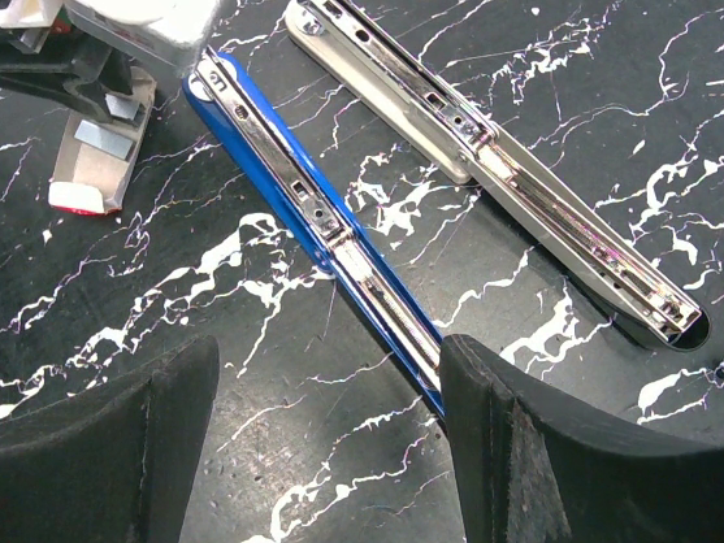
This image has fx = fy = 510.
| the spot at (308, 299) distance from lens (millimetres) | 277 |
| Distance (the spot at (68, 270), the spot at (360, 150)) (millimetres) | 180 |
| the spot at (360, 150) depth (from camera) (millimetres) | 294 |
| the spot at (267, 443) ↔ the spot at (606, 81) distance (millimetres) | 277 |
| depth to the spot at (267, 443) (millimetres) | 261 |
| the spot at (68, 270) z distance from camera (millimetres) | 287 |
